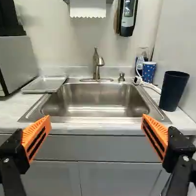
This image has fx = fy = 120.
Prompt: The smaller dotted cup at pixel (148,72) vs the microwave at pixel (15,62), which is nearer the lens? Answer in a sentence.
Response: Between the smaller dotted cup at pixel (148,72) and the microwave at pixel (15,62), the one that comes first in depth is the microwave.

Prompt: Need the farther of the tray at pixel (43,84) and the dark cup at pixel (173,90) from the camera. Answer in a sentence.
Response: Of the tray at pixel (43,84) and the dark cup at pixel (173,90), the one farther from the camera is the tray.

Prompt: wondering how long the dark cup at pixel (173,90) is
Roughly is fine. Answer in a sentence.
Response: Taking its longest dimension, the dark cup at pixel (173,90) measures about 185 mm.

